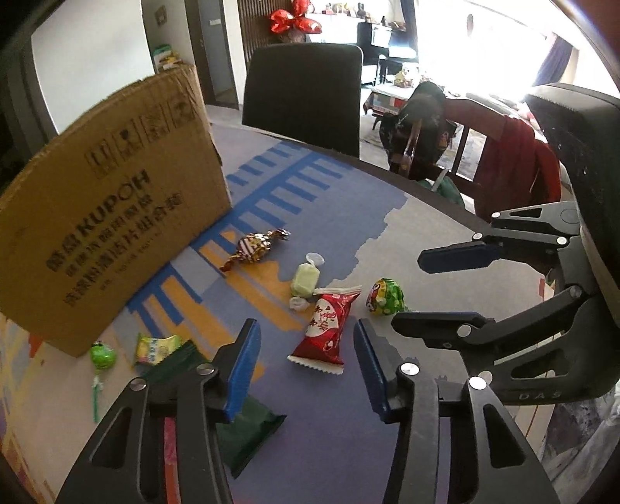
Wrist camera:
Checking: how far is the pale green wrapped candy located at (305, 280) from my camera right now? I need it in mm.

173

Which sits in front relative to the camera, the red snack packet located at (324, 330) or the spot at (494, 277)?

red snack packet located at (324, 330)

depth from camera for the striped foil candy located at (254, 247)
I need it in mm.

185

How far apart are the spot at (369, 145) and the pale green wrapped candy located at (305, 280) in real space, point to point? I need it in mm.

1797

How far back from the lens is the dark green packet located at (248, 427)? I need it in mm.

112

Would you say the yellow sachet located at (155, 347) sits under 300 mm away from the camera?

yep

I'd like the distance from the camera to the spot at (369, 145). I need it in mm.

1635

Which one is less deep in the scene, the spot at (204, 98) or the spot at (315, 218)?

spot at (315, 218)

